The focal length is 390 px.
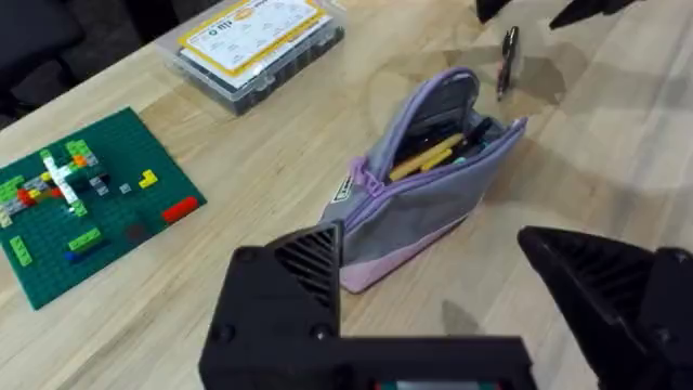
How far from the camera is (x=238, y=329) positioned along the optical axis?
106 millimetres

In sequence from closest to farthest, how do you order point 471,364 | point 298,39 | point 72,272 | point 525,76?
point 471,364 → point 72,272 → point 298,39 → point 525,76

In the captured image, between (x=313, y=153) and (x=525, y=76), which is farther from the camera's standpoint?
(x=525, y=76)

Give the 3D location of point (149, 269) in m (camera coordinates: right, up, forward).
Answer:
(-0.170, -0.061, 0.346)

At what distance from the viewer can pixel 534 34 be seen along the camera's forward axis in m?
0.544

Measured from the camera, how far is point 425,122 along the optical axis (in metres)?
0.381

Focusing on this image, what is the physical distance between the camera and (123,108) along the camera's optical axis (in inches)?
17.25

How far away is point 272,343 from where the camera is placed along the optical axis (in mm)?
100

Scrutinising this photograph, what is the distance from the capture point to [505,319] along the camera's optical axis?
337 millimetres

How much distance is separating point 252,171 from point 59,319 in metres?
0.205

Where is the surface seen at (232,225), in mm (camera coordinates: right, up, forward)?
(-105, -25, 371)

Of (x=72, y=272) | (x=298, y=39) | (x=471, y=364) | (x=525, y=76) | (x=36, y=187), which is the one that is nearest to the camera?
(x=471, y=364)

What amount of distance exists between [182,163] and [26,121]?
0.600 feet

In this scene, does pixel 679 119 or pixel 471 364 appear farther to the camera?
pixel 679 119

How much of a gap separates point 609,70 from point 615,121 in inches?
3.62

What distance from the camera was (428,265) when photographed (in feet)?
1.178

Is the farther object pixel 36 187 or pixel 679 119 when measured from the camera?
pixel 679 119

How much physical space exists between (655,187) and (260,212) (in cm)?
41.3

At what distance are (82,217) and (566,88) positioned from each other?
55.5 centimetres

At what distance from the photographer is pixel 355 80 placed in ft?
1.574

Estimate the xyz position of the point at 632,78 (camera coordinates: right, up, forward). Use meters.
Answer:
(0.372, 0.155, 0.506)

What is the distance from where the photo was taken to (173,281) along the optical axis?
341 millimetres

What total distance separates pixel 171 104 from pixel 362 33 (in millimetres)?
262
